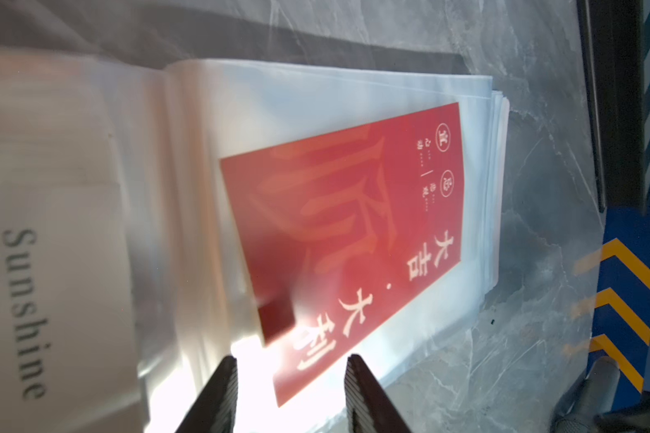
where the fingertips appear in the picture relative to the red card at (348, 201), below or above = below
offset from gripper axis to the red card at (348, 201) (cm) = right 2.3; up 4.0
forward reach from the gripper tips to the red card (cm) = 4.4
